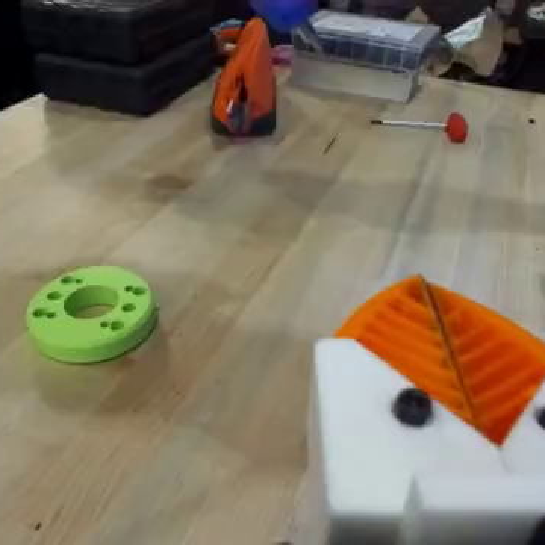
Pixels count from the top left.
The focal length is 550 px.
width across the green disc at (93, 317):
3.4 in
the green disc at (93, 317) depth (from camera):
16.3 in
